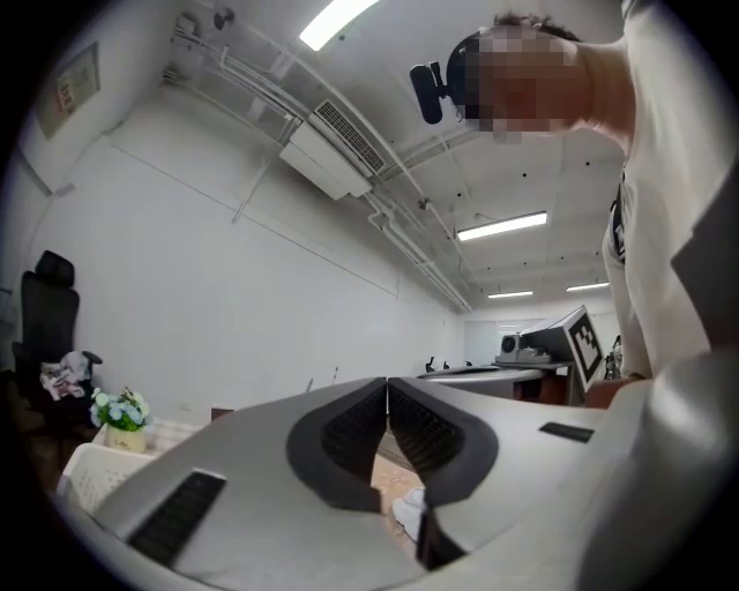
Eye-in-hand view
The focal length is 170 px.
Comparing how far the point at (314, 289) and the point at (395, 357) are from the camera, the nearer is the point at (314, 289).
Of the point at (457, 298) and the point at (277, 184), the one nearer the lens is the point at (277, 184).
Out of the point at (226, 326) and the point at (326, 338), the one further from the camera is the point at (326, 338).
Along the camera's viewing axis, the point at (238, 246) is 1.3 m out.
